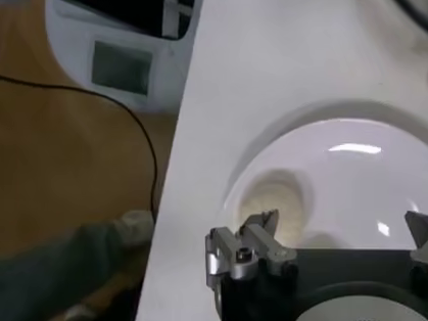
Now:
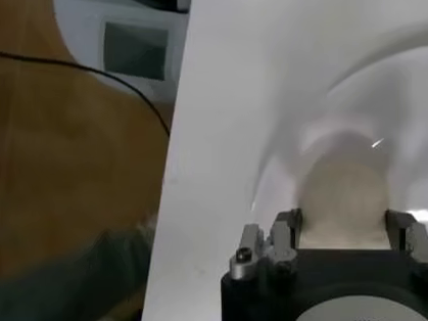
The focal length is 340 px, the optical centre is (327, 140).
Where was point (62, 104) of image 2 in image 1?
[42, 106]
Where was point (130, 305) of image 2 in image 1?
[101, 293]
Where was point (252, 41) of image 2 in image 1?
[227, 103]
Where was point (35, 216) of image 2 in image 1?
[8, 210]
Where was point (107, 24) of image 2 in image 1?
[96, 42]
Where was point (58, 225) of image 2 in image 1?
[32, 219]
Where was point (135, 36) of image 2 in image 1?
[122, 55]
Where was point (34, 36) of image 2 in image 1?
[16, 40]
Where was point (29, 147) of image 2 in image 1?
[5, 145]
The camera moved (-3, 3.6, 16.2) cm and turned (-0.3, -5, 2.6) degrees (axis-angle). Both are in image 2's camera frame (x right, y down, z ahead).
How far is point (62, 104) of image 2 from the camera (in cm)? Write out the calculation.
Match in image 1: (42, 106)
Lens distortion: small
Corrected for the turn = (42, 106) rotated by (0.3, 5, -2.6) degrees = (88, 118)
Parallax in x = 88 - 62 = 26 px
Pixels from centre = 88 - 327 = -239 px
Depth = (focal length × move right - pixels from centre × move ahead) / parallax = (340 × (-3) - (-239) × 16.2) / 26 = (-1020 - (-3871.8)) / 26 = 2851.8 / 26 = 109.7 cm
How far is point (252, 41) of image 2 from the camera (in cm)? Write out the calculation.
Match in image 1: (227, 103)
Lens distortion: small
Corrected for the turn = (227, 103) rotated by (0.3, 5, -2.6) degrees = (257, 106)
Parallax in y = 106 - 41 = 65 px
Pixels from centre = 106 - 140 = -34 px
Depth = (focal length × move down - pixels from centre × move ahead) / parallax = (340 × 3.6 - (-34) × 16.2) / 65 = (1224 - (-550.8)) / 65 = 1774.8 / 65 = 27.3 cm
